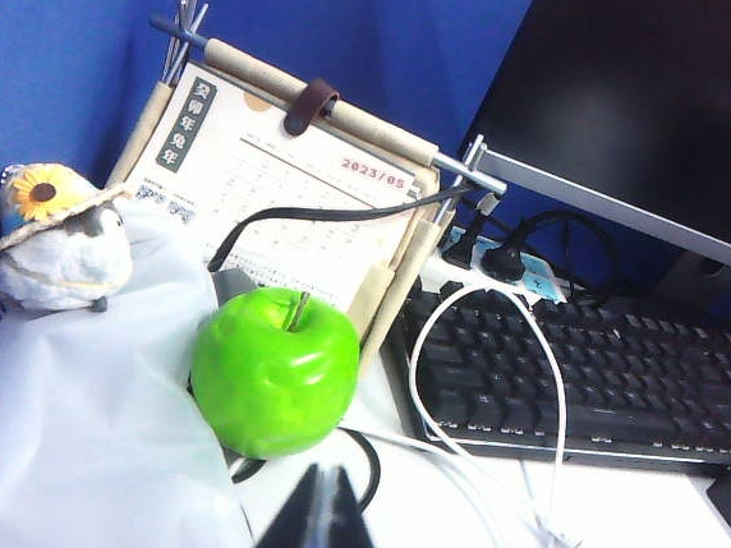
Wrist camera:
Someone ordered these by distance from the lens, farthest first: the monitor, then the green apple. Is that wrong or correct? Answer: Correct
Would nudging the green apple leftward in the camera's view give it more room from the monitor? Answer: Yes
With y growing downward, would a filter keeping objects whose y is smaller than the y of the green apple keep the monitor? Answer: Yes
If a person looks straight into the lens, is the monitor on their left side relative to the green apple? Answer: Yes
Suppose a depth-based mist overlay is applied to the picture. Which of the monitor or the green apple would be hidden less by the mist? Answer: The green apple
